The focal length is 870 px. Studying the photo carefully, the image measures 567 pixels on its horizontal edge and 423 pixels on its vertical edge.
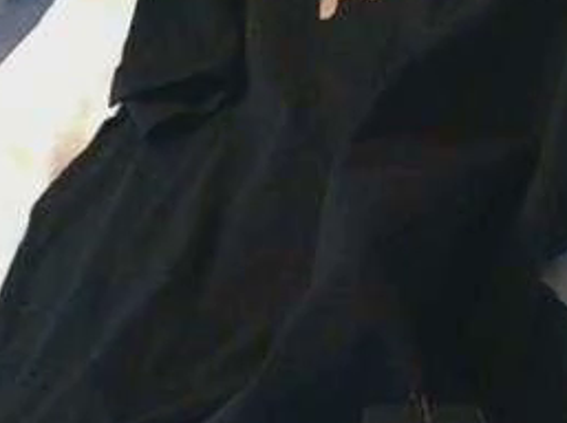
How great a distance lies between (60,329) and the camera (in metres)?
0.47

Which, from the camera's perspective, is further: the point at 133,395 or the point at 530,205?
the point at 133,395

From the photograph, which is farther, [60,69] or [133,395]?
[60,69]

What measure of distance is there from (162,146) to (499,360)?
0.32 meters

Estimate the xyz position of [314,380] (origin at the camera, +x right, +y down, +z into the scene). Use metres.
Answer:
(0.010, 0.054, 0.275)

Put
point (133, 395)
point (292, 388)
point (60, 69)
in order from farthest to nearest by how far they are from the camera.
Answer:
point (60, 69) → point (133, 395) → point (292, 388)

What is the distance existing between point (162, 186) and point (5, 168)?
0.25 m

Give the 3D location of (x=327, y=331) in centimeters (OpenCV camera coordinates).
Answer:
(1.5, 3.8, 27.7)

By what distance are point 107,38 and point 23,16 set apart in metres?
3.10

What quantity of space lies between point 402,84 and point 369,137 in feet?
0.11

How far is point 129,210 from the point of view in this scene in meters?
0.52

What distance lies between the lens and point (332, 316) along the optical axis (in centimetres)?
27.9

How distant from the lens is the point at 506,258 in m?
0.30

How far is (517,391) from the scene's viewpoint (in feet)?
0.90

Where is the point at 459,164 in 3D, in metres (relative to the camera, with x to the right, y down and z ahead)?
(0.065, -0.018, 0.315)

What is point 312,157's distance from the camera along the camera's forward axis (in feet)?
1.47

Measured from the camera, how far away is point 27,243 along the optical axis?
1.808ft

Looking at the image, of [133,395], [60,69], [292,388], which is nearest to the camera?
[292,388]

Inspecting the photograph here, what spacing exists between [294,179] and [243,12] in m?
0.21

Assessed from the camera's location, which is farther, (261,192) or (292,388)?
(261,192)

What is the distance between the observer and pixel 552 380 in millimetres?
268

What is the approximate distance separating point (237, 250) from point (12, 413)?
5.56 inches

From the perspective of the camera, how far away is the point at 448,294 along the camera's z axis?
290 millimetres
